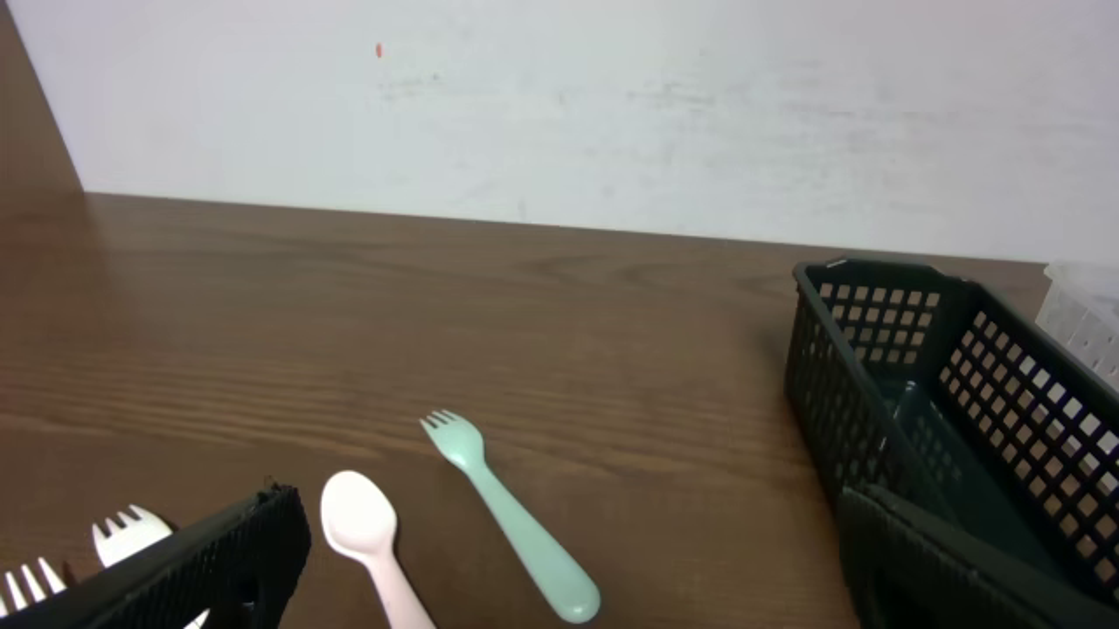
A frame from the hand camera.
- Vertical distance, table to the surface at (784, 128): 12cm.
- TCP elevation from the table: 17cm.
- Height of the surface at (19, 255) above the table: 0cm.
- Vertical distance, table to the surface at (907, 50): 20cm.
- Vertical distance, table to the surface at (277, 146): 7cm.
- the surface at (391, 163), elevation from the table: 6cm.
